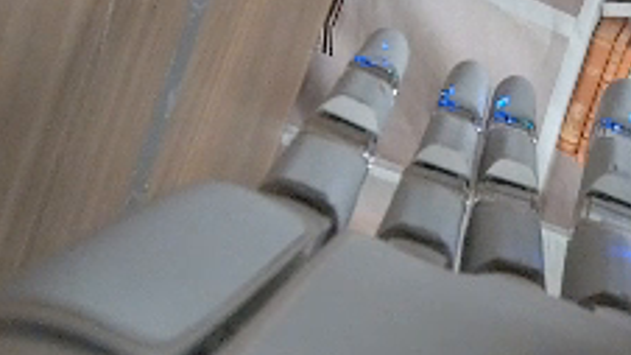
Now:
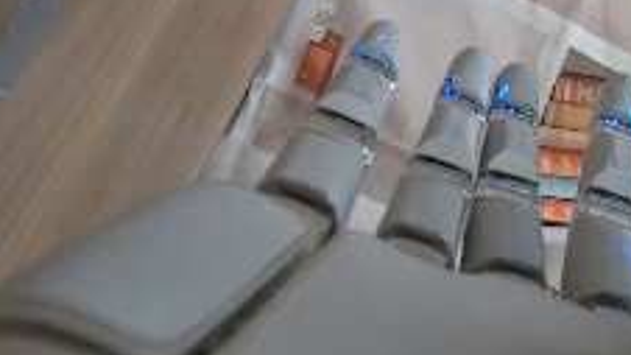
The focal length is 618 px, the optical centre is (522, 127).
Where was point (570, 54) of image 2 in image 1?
out of view
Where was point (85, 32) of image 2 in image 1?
out of view
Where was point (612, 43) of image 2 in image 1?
out of view
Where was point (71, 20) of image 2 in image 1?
out of view
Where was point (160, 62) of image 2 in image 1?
out of view
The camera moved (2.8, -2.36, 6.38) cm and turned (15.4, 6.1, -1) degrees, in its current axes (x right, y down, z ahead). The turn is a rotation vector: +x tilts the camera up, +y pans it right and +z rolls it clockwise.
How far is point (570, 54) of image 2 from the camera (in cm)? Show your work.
Match in image 1: out of view, so can't triangulate
Estimated depth ≈ 49.7 cm
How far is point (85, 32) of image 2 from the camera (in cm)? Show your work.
Match in image 1: out of view, so can't triangulate
Estimated depth ≈ 23.4 cm
